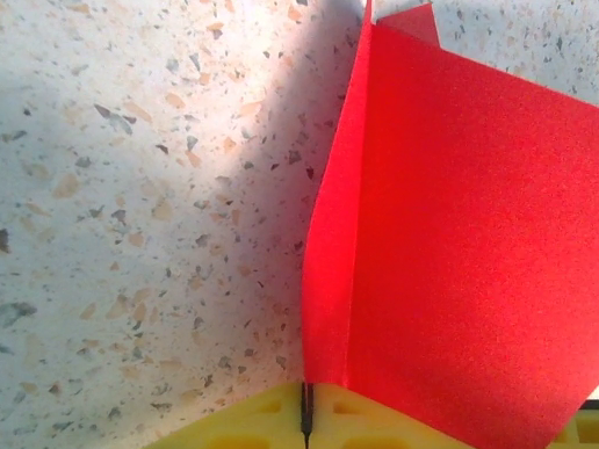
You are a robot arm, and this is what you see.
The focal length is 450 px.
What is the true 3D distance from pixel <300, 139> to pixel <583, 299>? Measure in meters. 0.065
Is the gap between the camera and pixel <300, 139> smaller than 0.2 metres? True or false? True
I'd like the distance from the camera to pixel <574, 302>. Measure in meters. 0.087
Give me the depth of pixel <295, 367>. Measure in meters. 0.109
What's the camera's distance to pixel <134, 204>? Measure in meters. 0.080
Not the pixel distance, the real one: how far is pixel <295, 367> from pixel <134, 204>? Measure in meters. 0.055
